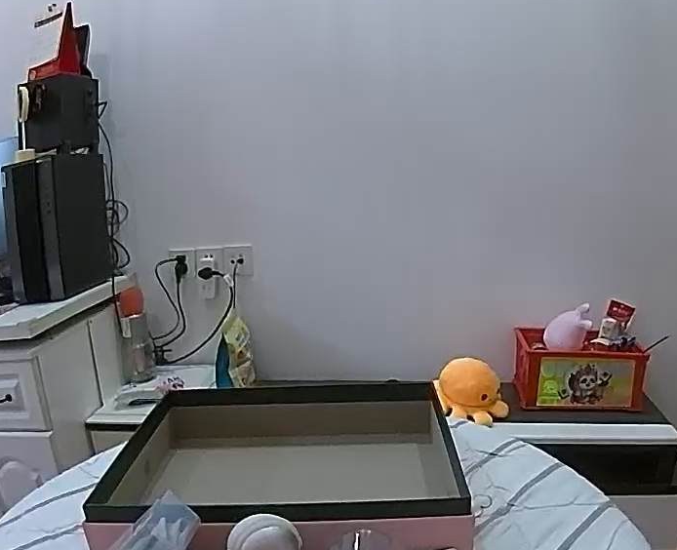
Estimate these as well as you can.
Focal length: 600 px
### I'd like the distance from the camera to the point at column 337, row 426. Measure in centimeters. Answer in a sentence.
Its depth is about 60 cm.

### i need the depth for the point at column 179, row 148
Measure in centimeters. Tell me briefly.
Depth: 165 cm.

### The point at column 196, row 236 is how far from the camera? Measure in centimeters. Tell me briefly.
Looks like 169 cm.

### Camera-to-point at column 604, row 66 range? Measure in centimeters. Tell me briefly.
Close to 147 cm.

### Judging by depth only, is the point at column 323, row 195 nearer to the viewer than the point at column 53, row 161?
No

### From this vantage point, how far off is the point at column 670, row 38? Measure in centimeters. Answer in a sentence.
The camera is 143 cm from the point at column 670, row 38.

